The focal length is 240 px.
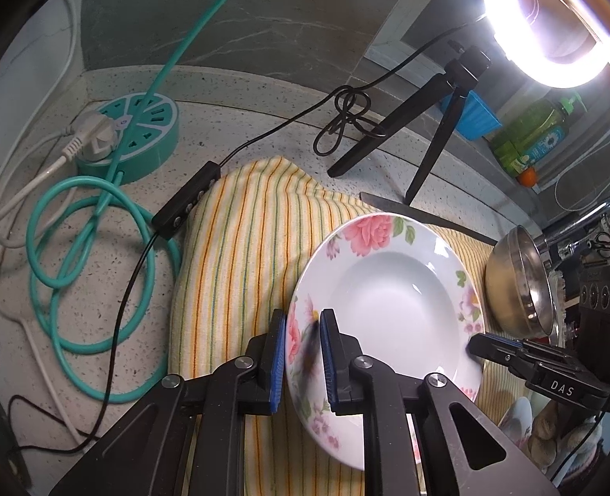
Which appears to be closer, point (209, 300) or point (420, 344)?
point (209, 300)

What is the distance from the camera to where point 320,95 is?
0.820 feet

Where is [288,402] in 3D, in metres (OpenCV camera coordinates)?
(-0.009, 0.090, 0.119)

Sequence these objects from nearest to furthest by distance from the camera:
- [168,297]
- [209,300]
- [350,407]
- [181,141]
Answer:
[350,407], [209,300], [168,297], [181,141]

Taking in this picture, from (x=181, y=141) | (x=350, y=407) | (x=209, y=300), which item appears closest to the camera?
(x=350, y=407)

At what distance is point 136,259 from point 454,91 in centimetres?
29.6

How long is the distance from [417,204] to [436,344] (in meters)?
0.197

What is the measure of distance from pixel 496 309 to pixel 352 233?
20.7 cm

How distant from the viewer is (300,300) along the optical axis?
0.117 m

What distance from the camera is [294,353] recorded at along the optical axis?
0.105m

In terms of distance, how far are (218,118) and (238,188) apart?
0.136m

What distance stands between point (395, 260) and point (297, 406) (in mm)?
122

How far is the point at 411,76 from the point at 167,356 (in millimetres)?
486

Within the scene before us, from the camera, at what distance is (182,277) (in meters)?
0.126

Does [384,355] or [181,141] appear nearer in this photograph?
[384,355]

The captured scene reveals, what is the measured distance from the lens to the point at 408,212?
272mm

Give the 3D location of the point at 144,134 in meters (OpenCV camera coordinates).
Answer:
(-0.142, -0.102, 0.162)

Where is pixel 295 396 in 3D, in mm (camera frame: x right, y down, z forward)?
(-4, 67, 93)

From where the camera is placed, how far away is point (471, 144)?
1.007ft

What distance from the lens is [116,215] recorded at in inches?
6.05

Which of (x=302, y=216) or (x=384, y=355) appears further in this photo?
(x=302, y=216)

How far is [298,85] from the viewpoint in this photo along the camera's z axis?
23.9cm

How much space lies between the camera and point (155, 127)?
0.552 feet
